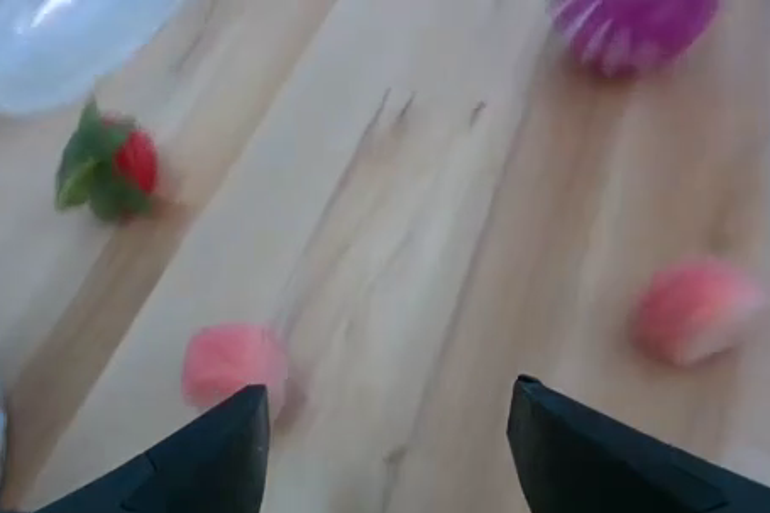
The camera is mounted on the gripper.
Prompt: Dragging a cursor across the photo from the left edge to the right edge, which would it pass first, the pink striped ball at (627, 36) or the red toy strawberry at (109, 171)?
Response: The red toy strawberry.

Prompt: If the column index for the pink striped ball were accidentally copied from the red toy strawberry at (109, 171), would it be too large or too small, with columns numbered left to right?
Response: Too small.

